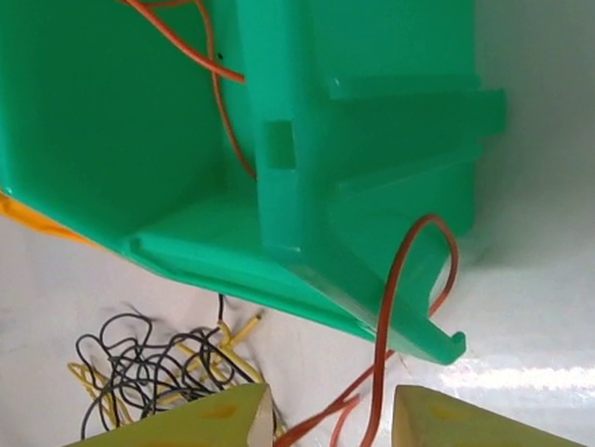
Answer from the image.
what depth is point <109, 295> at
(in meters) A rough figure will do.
Estimated at 0.32 meters.
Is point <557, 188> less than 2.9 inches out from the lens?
No
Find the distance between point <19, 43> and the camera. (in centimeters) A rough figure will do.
Point <19, 43> sits about 15 centimeters away.
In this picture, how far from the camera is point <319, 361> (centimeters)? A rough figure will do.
Estimated at 20 centimeters.
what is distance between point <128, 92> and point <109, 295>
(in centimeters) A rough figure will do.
Estimated: 18 centimeters.
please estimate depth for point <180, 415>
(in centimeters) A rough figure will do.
I'd say 8 centimeters.
